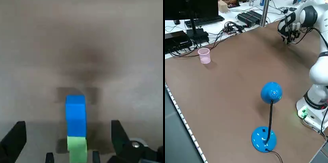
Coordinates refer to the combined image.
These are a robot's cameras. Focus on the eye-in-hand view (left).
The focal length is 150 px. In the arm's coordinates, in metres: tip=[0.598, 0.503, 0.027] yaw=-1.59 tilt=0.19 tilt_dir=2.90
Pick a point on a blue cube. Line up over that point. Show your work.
Blue cube: pixel (76, 115)
Going straight down, the gripper lands at: (69, 122)
Gap right in the image ≈ 0.008 m
Gap up in the image ≈ 0.019 m
Image right, in the arm's axes = (cos(yaw), sin(yaw)) = (cos(-1.59), sin(-1.59)) = (-0.019, -1.000)
Image up, in the arm's axes = (-sin(yaw), cos(yaw)) = (1.000, -0.019)
Move = gap right * image right + gap up * image up = 0.008 * (-0.019, -1.000) + 0.019 * (1.000, -0.019) = (0.019, -0.008) m
Goal = tip + move = (0.598, 0.503) + (0.019, -0.008) = (0.617, 0.495) m
Distance to move = sqrt(0.019^2 + (-0.008)^2) = 0.021 m
Lined up before moving (within 0.02 m)? 0.021 >= 0.02, so no
